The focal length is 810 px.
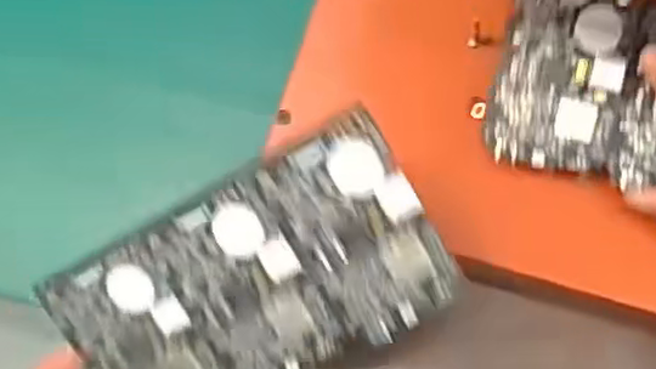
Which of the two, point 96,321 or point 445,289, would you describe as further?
point 96,321

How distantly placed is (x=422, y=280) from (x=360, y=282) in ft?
0.081

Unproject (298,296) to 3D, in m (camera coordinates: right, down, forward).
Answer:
(-0.011, 0.045, 0.330)

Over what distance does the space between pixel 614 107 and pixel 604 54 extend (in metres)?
0.024

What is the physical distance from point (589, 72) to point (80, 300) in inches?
9.39

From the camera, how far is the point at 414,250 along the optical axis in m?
0.311

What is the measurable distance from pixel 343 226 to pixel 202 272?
0.064 m

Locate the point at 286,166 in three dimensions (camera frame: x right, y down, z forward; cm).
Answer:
(-1.6, -0.7, 31.5)

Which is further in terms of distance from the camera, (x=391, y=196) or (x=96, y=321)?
(x=96, y=321)

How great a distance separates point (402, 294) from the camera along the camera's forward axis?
1.042 feet

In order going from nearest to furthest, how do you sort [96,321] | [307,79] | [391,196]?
[391,196] < [96,321] < [307,79]

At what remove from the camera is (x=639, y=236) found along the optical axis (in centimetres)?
34.6

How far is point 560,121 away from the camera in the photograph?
1.123 ft

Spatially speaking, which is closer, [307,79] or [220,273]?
[220,273]

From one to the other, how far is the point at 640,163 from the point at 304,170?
146mm

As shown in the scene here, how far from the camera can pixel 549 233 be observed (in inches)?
13.99

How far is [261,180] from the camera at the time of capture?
12.61 inches

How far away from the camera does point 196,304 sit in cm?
34.1

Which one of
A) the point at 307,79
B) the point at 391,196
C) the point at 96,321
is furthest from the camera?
the point at 307,79

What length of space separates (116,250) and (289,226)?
76 millimetres

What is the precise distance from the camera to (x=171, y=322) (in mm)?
349

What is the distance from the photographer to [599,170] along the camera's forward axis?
0.341 metres

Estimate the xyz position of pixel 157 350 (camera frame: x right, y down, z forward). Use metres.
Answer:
(-0.071, 0.070, 0.354)
